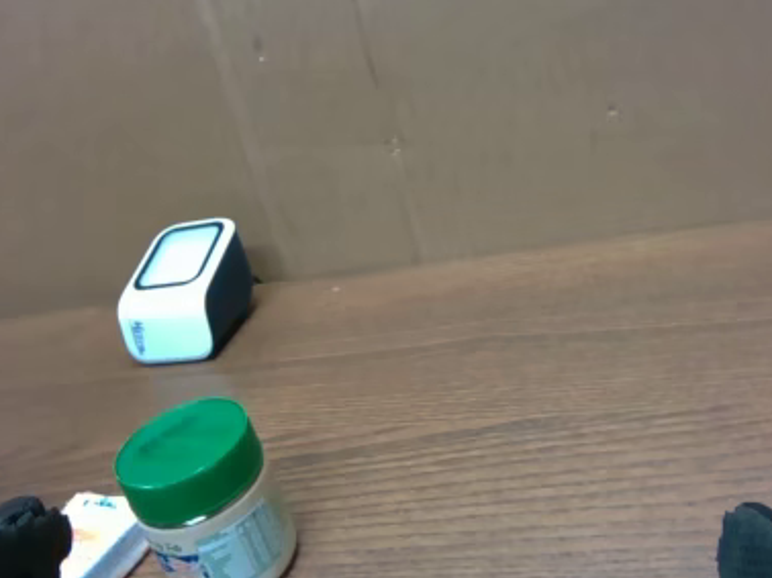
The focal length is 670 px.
**Question:** How far ahead along the tool axis is the jar located at (195,476) from the TCP?
A. 15.8 cm
B. 23.0 cm
**Answer:** A

**Question:** I need to line up with the jar located at (195,476). How far sideways?
A. right by 9.3 cm
B. left by 9.3 cm
**Answer:** B

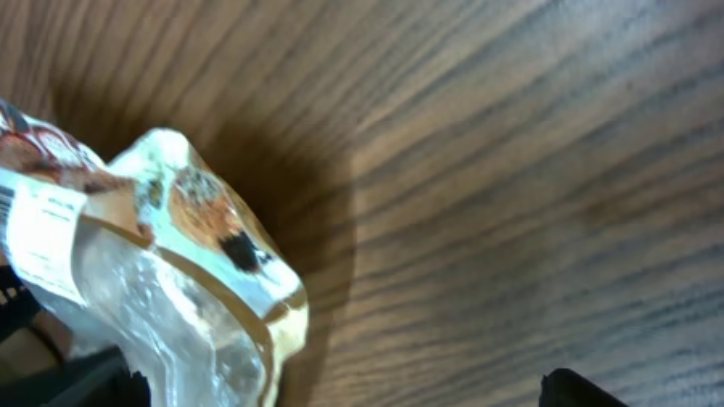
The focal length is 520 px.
**Question:** How far ahead along the tool axis is the snack bag located at (140,251) from the TCP?
A. 2.8 cm
B. 5.1 cm
**Answer:** B

**Question:** I need to line up with the snack bag located at (140,251). How far sideways?
A. left by 5.8 cm
B. right by 5.8 cm
**Answer:** A

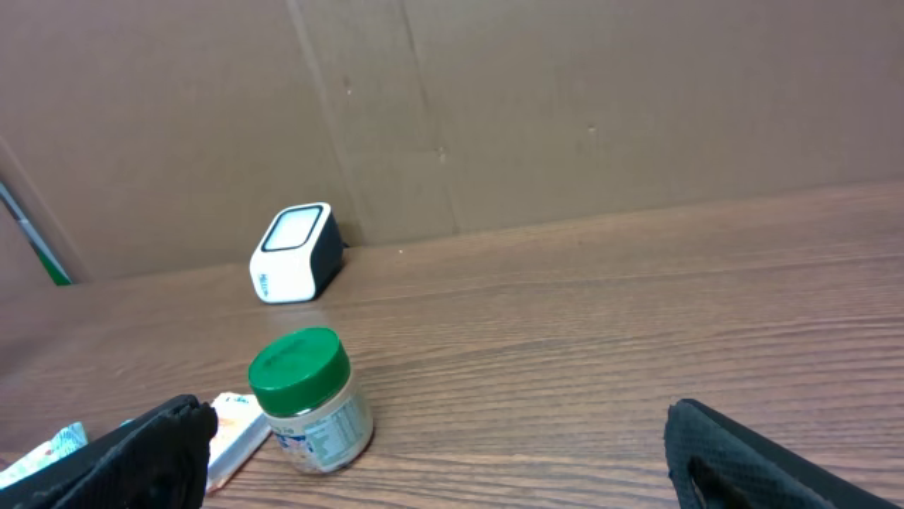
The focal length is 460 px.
**Question:** How far ahead along the tool axis is the jar located at (302,381) from the TCP?
A. 2.6 cm
B. 4.7 cm
C. 15.8 cm
D. 8.6 cm
**Answer:** C

**Question:** I need to line up with the jar located at (302,381). How far sideways?
A. right by 9.3 cm
B. left by 9.3 cm
**Answer:** B

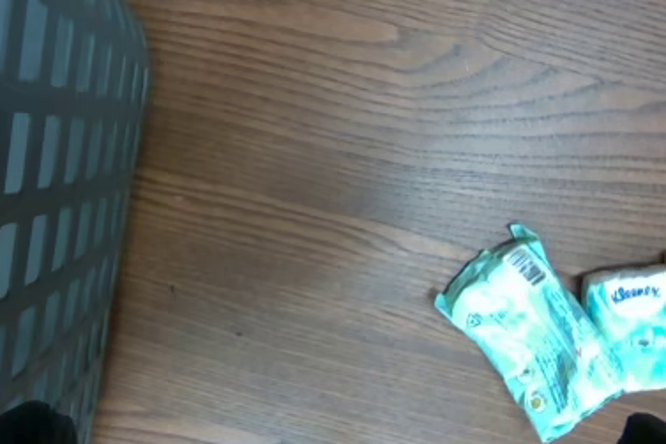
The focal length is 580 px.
**Question:** How far ahead along the tool axis is the teal packet located at (507,303) from the TCP?
A. 6.1 cm
B. 23.2 cm
C. 45.4 cm
D. 11.9 cm
**Answer:** B

**Question:** I need to line up with the teal packet located at (507,303). How far sideways?
A. left by 10.5 cm
B. right by 10.5 cm
**Answer:** B

